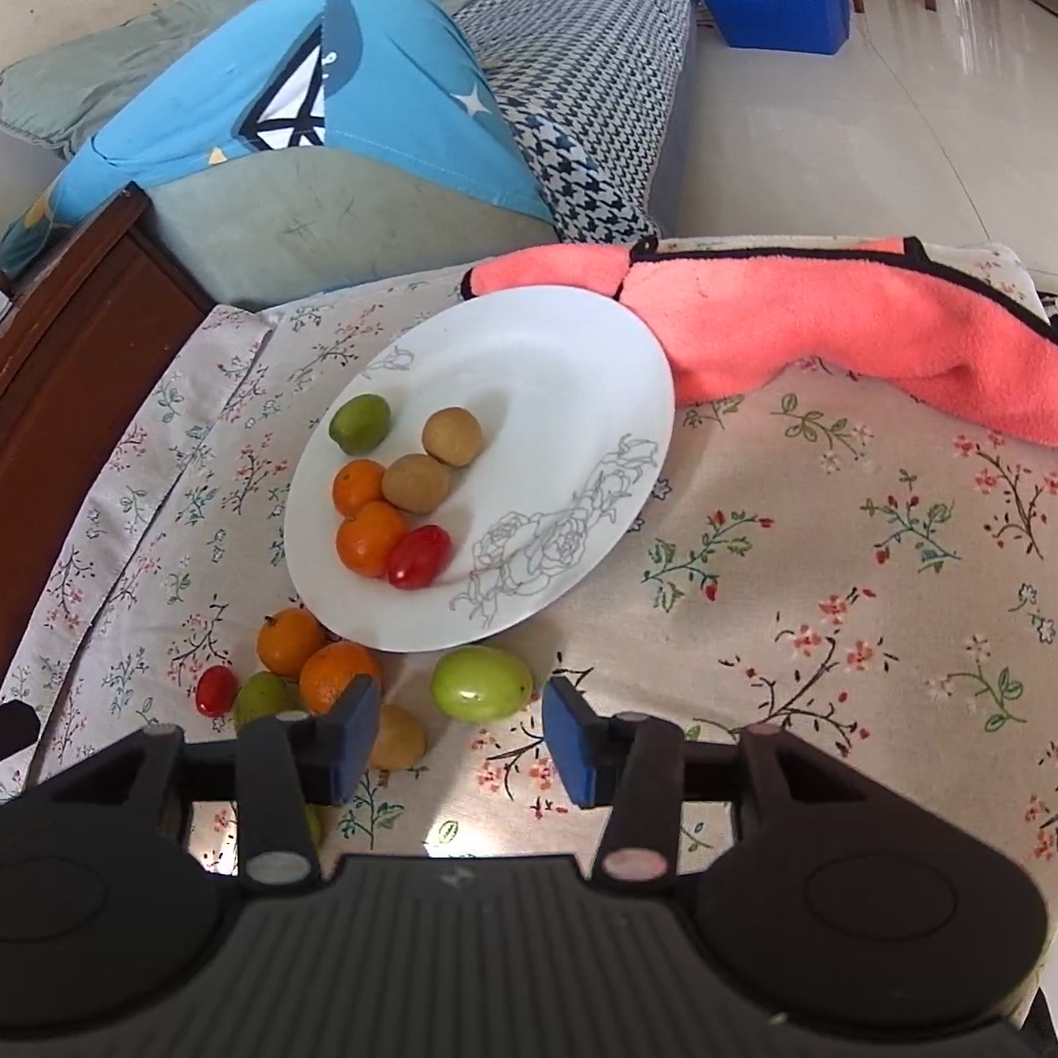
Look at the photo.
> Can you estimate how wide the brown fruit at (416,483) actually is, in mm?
The real-world width of the brown fruit at (416,483) is close to 28mm.
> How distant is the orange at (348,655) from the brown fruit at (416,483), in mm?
The actual distance between the brown fruit at (416,483) and the orange at (348,655) is close to 81mm.
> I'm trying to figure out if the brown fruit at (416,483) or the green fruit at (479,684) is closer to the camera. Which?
In the comparison between the brown fruit at (416,483) and the green fruit at (479,684), the closer to the camera is the green fruit.
